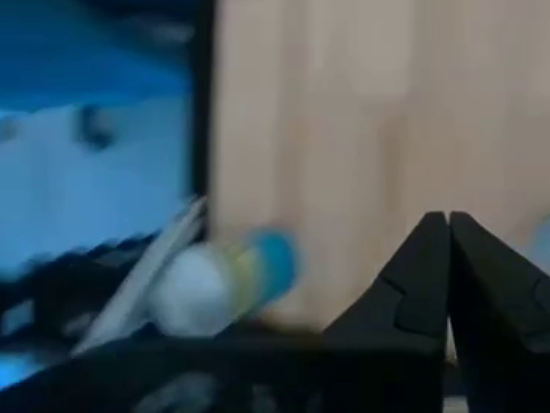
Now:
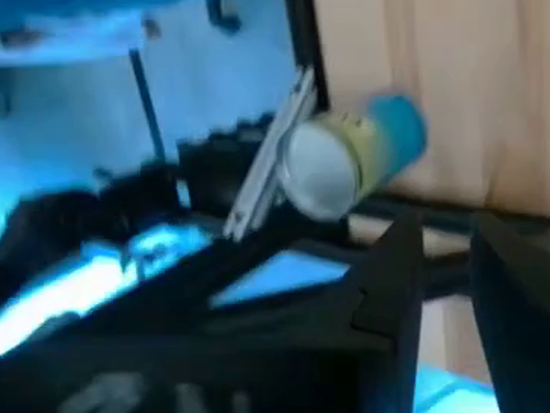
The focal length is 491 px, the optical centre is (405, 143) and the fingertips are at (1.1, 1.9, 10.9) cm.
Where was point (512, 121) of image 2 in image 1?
[373, 264]
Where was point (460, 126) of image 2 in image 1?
[328, 265]
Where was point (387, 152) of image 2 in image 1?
[261, 282]
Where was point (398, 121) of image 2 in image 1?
[274, 256]
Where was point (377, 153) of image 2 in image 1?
[253, 281]
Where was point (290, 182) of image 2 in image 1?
[166, 302]
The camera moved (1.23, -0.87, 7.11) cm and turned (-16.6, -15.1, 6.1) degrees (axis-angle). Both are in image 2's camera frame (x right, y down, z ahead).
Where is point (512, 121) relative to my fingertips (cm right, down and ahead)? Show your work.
Same point in image 1: (373, 264)
Lens distortion: small
With the camera's turn undone = (373, 264) rotated by (16.6, 15.1, -6.1) degrees = (509, 115)
Parallax in y = 115 − 121 = -6 px, too small to triangulate
Estimated depth ≈ 34.7 cm
Right of the camera = (x − centre x) × depth / focal length = (512 − 405) × 34.7 / 491 = 7.6 cm
Down from the camera = (y − centre y) × depth / focal length = (121 − 143) × 34.7 / 491 = -1.6 cm
From the fingertips = (right, down, depth) − fingertips = (7.6, -1.6, 34.7) − (1.1, 1.9, 10.9) = (6.5, -3.5, 23.8) cm
Would the fingertips close on that exact spot? no
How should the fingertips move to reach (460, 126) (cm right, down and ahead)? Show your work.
Same point in image 1: (328, 265)
Lens distortion: small
With the camera's turn undone = (328, 265) rotated by (16.6, 15.1, -6.1) degrees = (465, 120)
Parallax in y = 120 − 126 = -6 px, too small to triangulate
Estimated depth ≈ 37.1 cm
Right of the camera = (x − centre x) × depth / focal length = (460 − 405) × 37.1 / 491 = 4.2 cm
Down from the camera = (y − centre y) × depth / focal length = (126 − 143) × 37.1 / 491 = -1.3 cm
From the fingertips = (right, down, depth) − fingertips = (4.2, -1.3, 37.1) − (1.1, 1.9, 10.9) = (3.1, -3.2, 26.2) cm
Would the fingertips close on that exact spot? no
